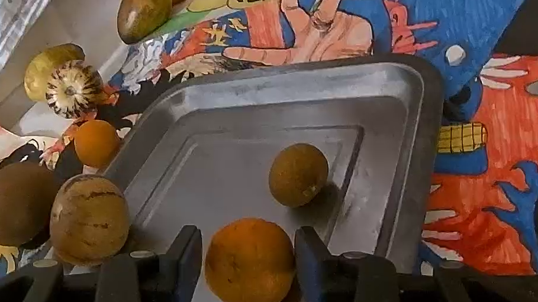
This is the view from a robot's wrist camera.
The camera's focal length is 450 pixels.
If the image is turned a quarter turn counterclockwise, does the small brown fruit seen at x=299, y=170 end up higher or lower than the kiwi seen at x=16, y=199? higher
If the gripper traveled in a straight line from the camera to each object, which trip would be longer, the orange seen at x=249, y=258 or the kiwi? the kiwi
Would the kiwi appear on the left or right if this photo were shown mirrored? right
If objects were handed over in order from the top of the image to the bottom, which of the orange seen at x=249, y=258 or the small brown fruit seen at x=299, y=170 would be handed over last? the orange
